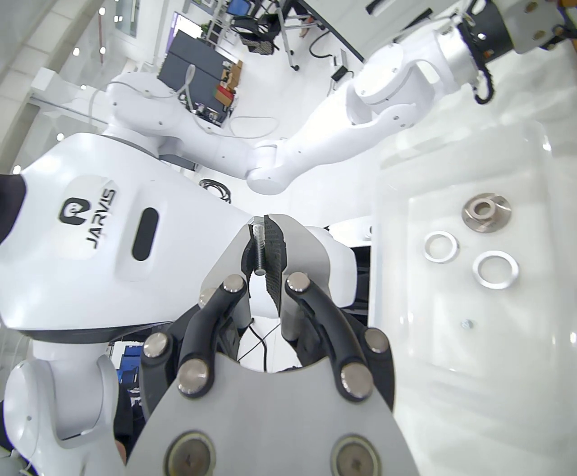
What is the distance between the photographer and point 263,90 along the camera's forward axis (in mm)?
3105

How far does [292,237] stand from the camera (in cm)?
10.7

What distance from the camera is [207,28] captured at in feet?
12.358

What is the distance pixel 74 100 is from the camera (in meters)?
3.232

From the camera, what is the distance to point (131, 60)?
14.782 ft

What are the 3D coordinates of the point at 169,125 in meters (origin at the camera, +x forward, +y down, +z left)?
(0.378, -0.183, 0.191)

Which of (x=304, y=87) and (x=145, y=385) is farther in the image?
(x=304, y=87)

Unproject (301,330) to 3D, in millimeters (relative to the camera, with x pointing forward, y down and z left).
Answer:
(85, 40, -9)

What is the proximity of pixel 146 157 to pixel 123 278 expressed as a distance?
16.9 cm

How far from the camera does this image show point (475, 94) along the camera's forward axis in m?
0.256

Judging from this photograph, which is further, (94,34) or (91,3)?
(94,34)

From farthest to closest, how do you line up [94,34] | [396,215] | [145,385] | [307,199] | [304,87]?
1. [94,34]
2. [304,87]
3. [307,199]
4. [396,215]
5. [145,385]

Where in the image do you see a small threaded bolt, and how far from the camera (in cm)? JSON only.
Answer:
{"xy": [258, 255], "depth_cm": 12.3}

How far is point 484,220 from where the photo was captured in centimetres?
27.4

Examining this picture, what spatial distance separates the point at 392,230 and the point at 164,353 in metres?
0.422

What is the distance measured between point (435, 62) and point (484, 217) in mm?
205

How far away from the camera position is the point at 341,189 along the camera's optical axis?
4.850 ft

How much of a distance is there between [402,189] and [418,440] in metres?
0.401
